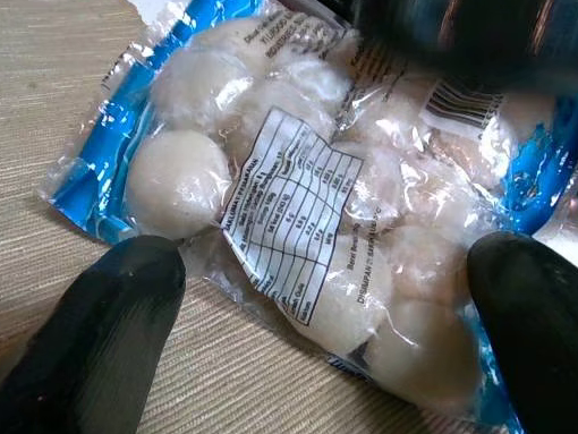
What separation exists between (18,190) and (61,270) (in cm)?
2.7

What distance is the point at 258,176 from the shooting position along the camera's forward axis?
108mm

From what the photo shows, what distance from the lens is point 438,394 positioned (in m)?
0.10

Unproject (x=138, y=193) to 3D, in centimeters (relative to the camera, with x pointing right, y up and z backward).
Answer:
(-3.5, 0.5, -10.8)

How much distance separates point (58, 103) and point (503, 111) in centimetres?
12.9

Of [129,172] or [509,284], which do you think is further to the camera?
[129,172]

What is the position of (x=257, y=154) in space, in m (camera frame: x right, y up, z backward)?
(-0.007, 0.015, -0.110)

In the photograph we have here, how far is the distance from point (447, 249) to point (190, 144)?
6.5 cm

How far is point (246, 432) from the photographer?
0.09m

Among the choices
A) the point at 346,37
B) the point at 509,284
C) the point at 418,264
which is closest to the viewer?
the point at 509,284

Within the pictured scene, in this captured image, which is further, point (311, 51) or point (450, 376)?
point (311, 51)

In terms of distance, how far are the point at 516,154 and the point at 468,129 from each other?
0.01m

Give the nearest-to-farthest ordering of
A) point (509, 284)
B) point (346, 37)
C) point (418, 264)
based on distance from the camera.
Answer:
1. point (509, 284)
2. point (418, 264)
3. point (346, 37)

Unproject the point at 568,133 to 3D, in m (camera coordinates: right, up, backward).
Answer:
(0.076, 0.023, -0.126)

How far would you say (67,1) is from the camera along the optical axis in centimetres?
19.2

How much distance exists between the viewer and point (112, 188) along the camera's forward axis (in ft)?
0.38

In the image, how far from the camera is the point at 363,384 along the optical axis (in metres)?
0.11

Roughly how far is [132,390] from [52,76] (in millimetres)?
121

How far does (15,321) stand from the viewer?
9.5 centimetres

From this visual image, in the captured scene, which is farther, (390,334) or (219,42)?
(219,42)

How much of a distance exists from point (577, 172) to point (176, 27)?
12.4 centimetres

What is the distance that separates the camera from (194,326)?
0.11 m

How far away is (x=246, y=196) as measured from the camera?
10.7 cm
